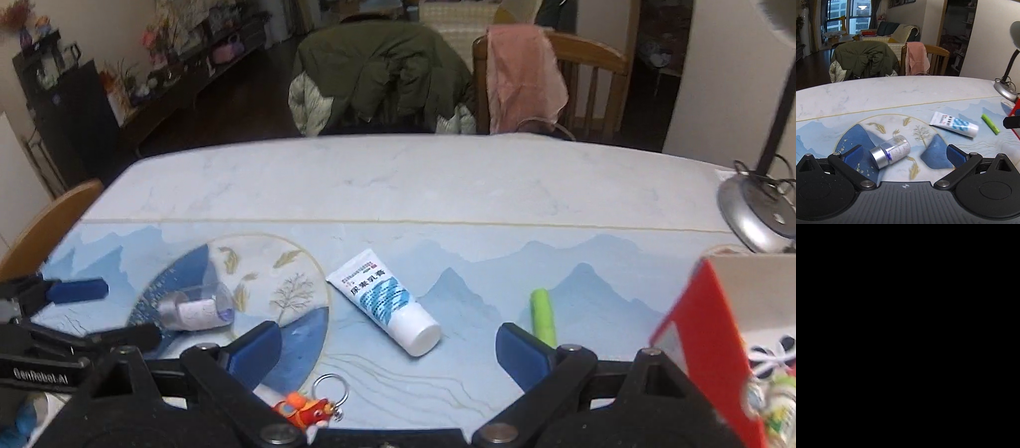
[request] Estimate the distance from the camera to the desk lamp seen at [1010, 69]. Use m. Format: JSON
[reply] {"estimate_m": 0.537}
[request] Which is at a greater distance from the camera, the green jacket seen at [865, 60] or the silver cap seen at [879, 157]? Format: JSON
[reply] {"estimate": "green jacket"}
[request] camera to the green stick seen at [990, 124] distance pls
Use m. Format: JSON
[reply] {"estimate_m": 0.344}
[request] Which lies at a shorter distance from the camera: the white cream tube seen at [955, 124] or the surface at [858, 150]? Format: JSON
[reply] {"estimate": "surface at [858, 150]"}
[request] From where this photo was taken, how far away is the pink cloth seen at [917, 57] (m)? Format: JSON
[reply] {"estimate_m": 1.024}
[request] Looking at this photo, what's the depth of the surface at [1001, 82] (m)? Format: JSON
[reply] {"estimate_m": 0.602}
[request] Checking: how far is the surface at [919, 101] from my camera right now (m)? Format: JSON
[reply] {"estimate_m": 0.401}
